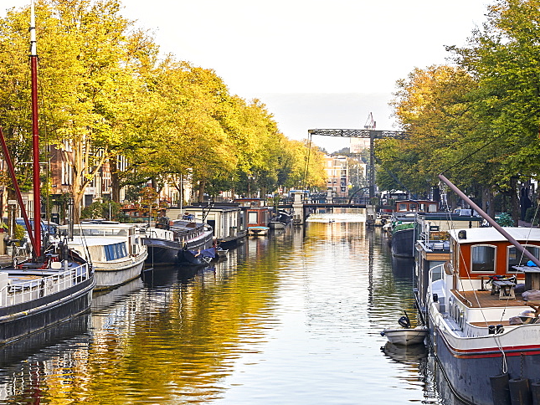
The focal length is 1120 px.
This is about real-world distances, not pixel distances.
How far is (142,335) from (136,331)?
114 cm

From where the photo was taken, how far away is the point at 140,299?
6097 centimetres

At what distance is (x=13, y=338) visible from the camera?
41.7m

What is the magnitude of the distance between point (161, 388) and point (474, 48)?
48.5 metres

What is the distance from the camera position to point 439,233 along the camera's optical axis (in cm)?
7764

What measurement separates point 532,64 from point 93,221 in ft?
108

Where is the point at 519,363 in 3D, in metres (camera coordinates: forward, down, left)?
(27.24, 3.93, -6.08)

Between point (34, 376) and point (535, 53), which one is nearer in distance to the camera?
point (34, 376)

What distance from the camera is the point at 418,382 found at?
36242 millimetres

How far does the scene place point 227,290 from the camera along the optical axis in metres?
66.4

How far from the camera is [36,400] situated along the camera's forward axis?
106ft

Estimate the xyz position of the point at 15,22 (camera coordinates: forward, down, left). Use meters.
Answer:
(73.60, -11.88, 16.77)

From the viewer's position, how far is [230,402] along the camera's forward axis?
32.4 meters

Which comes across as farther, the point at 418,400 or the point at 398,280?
the point at 398,280

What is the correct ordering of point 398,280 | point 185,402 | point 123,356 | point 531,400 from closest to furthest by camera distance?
1. point 531,400
2. point 185,402
3. point 123,356
4. point 398,280

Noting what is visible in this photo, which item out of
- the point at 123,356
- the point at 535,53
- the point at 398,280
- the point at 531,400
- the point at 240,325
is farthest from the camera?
the point at 398,280

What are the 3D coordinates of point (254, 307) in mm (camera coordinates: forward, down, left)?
(57453, 5406, 776)

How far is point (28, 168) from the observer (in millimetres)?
73273

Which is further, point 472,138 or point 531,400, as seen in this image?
point 472,138

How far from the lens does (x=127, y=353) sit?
41789mm

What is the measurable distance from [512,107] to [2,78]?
102 feet

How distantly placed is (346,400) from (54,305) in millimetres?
17592

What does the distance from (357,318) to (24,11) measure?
35.4 metres
